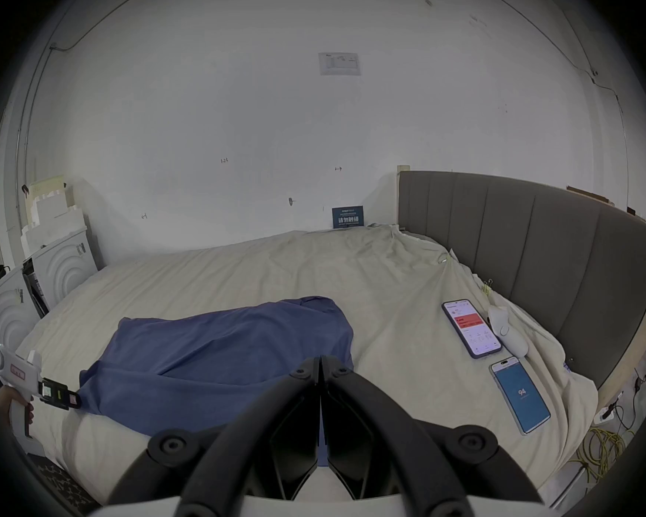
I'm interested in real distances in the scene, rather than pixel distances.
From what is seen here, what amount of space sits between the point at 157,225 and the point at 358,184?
1.26 metres

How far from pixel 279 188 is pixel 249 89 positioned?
1.972ft

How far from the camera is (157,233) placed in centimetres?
107.9

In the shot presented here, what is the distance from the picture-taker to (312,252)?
0.82 m

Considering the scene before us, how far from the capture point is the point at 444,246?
63.1 cm

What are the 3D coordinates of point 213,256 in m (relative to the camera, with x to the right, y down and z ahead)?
(-0.519, -0.011, 0.908)

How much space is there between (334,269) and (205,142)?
1005 mm

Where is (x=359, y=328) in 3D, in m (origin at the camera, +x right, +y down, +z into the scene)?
(0.074, 0.142, 0.409)

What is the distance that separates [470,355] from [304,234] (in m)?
0.89

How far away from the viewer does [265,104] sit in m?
0.90

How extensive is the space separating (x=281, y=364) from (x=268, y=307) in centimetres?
14.5

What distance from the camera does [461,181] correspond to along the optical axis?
53.5cm

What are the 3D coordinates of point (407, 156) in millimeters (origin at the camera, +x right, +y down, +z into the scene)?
(482, -591, 1064)

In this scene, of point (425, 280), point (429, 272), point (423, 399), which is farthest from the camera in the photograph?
point (429, 272)

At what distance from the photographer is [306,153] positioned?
3.364 feet

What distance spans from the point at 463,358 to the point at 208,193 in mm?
1288

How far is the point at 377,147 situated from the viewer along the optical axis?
1.04 metres

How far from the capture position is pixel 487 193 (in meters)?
0.43

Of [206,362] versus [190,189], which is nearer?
[206,362]

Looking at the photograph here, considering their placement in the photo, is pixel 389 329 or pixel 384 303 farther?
pixel 384 303

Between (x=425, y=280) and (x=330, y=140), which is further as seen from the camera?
(x=330, y=140)

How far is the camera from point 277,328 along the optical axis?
0.40 m

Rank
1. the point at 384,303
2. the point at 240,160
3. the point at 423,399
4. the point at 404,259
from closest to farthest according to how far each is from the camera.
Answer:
the point at 423,399 < the point at 384,303 < the point at 404,259 < the point at 240,160
